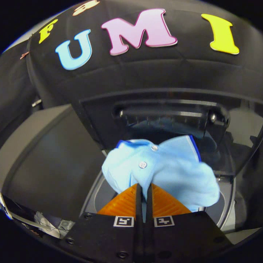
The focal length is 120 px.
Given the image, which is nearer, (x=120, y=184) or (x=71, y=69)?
(x=120, y=184)

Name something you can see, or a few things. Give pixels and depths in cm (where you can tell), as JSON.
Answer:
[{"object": "light blue shirt", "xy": [161, 171], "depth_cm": 15.1}, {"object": "raised lid", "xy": [172, 117]}]

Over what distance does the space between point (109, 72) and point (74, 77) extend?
30.1 centimetres

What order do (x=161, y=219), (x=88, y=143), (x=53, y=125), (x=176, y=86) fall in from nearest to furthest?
1. (x=161, y=219)
2. (x=53, y=125)
3. (x=88, y=143)
4. (x=176, y=86)

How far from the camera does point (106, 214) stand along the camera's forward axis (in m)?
0.072

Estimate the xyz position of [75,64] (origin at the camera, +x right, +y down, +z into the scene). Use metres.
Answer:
(-0.407, -0.525, 0.614)

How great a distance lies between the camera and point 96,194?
308 mm

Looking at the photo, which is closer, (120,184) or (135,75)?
(120,184)

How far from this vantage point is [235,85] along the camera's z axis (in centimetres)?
39.1

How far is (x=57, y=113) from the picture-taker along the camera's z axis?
0.251m

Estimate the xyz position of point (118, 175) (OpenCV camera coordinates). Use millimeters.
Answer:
(-22, 76, 165)

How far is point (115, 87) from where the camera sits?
679 mm

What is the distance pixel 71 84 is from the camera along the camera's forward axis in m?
0.754

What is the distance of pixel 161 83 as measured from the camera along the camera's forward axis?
0.571 m

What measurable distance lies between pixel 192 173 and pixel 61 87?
42.83 inches

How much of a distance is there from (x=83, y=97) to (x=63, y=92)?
249 mm

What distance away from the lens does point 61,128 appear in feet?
0.834

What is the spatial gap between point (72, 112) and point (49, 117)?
0.068 m
